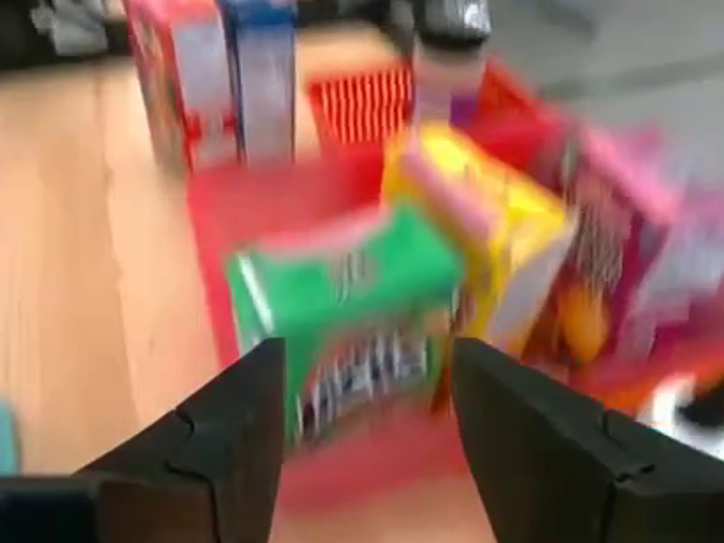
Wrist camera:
> what is distance of the point at (571, 30) to the camera
I need it in meters. Tell me briefly.
Depth: 2.736m.
> what is distance of the point at (206, 354) to the camera
I need it in meters. Tell me briefly.
Depth: 0.312m.
> what is distance of the point at (94, 289) to the camera
I need it in meters. Tell me briefly.
Depth: 0.339m.
> what is distance of the point at (394, 529) to the camera
I need it in meters. Tell me briefly.
Depth: 0.252m.
> what is distance of the point at (375, 148) to the camera
I need it in meters. Tell me briefly.
Depth: 0.352m.
